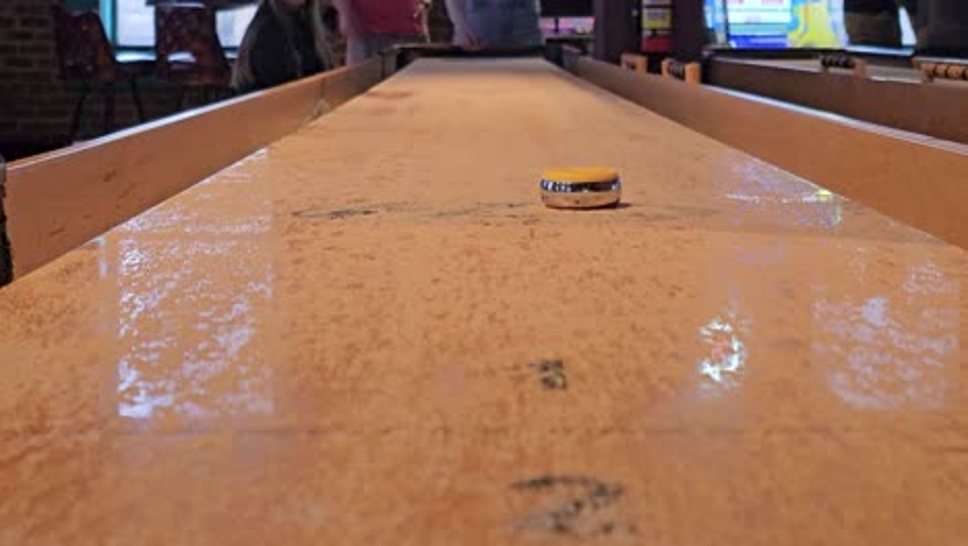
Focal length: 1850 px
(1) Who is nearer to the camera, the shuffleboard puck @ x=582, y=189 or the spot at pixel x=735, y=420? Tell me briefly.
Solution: The spot at pixel x=735, y=420 sits closer.
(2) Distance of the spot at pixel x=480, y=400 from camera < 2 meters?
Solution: Yes.
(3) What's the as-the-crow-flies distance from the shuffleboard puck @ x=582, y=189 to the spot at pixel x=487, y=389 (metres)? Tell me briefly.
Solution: Best guess: 0.432 meters.
